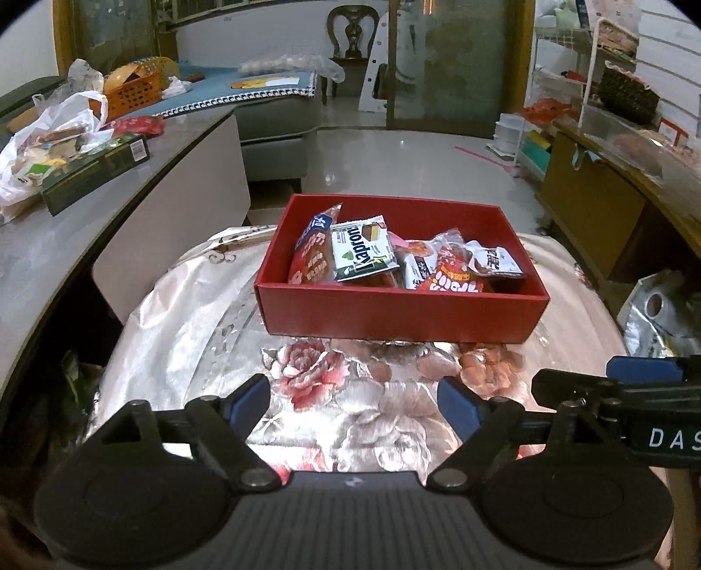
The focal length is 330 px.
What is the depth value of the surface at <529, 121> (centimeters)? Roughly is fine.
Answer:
94 cm.
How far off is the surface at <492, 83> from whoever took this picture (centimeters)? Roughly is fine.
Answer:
146 cm.
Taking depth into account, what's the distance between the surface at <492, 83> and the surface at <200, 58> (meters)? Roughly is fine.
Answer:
2.62 m.
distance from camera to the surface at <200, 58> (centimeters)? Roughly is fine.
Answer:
219 cm.
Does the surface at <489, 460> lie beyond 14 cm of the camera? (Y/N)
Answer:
N.
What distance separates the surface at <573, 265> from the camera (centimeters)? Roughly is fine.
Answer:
42 cm.
